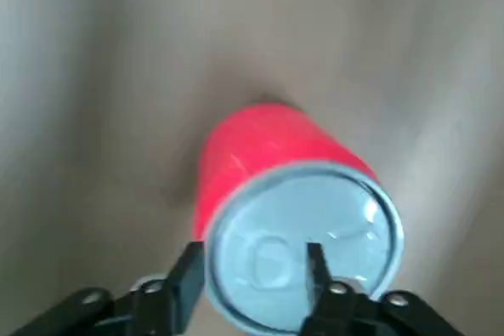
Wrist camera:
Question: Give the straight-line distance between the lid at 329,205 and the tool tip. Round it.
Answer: Approximately 0.12 meters.

